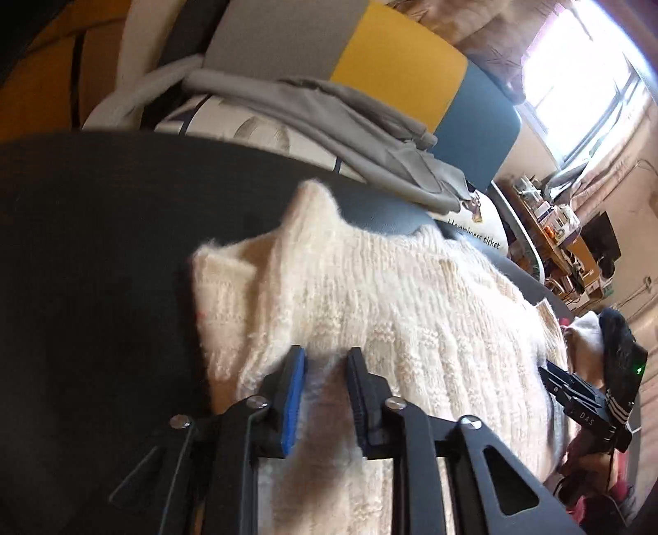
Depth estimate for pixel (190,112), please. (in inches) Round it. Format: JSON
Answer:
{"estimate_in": 14}
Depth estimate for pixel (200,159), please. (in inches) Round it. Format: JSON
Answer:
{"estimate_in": 8}
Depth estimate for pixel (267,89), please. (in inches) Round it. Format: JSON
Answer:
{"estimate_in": 17}
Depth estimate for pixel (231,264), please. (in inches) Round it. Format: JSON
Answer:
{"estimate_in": 6}
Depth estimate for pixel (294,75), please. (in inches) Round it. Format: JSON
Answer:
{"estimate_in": 20}
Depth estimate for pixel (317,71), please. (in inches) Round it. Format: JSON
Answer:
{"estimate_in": 20}
